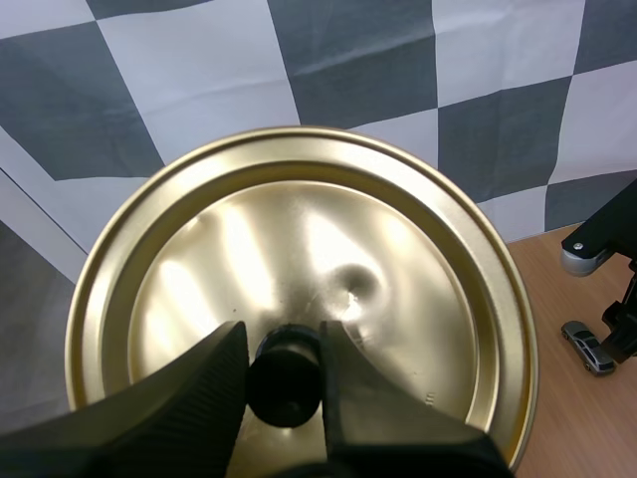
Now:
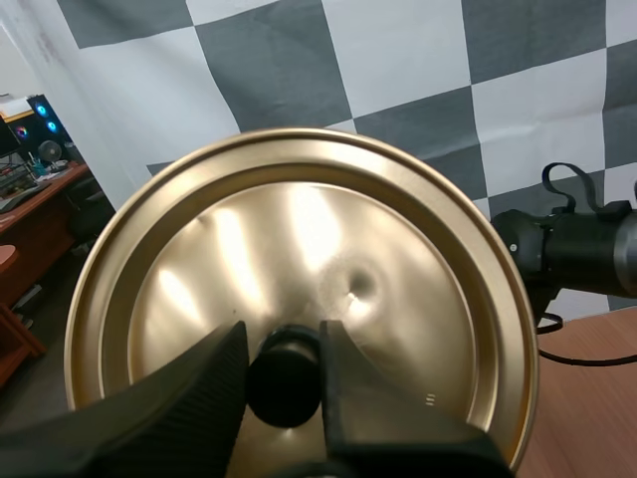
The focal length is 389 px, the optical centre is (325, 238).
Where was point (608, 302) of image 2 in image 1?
[545, 219]
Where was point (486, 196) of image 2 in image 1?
[436, 107]
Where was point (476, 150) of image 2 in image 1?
[429, 45]
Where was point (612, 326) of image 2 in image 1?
[546, 248]
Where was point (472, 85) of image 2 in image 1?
out of view
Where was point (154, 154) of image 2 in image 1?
out of view
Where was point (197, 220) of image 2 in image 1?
moved
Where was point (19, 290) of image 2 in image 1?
out of view
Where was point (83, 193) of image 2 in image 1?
out of view
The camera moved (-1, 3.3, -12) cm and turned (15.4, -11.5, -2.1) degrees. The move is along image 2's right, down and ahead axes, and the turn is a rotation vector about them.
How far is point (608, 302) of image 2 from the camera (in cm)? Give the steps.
Match in image 1: (545, 219)
Lens distortion: small
With the camera's turn undone = (545, 219) rotated by (-15.4, 11.5, 2.1) degrees = (671, 342)
Disparity in x = 671 − 608 = 63 px
Pixels from centre = 671 − 325 = 346 px
Depth = (focal length × move right − pixels from centre × move ahead) / disparity = (389 × (-1) − 346 × (-12)) / 63 = (-389 − (-4152)) / 63 = 3763 / 63 = 59.7 cm
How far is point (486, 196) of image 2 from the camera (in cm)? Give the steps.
Match in image 1: (436, 107)
Lens distortion: small
With the camera's turn undone = (436, 107) rotated by (-15.4, 11.5, 2.1) degrees = (522, 216)
Disparity in x = 522 − 486 = 36 px
Pixels from centre = 522 − 325 = 197 px
Depth = (focal length × move right − pixels from centre × move ahead) / disparity = (389 × (-1) − 197 × (-12)) / 36 = (-389 − (-2364)) / 36 = 1975 / 36 = 54.9 cm
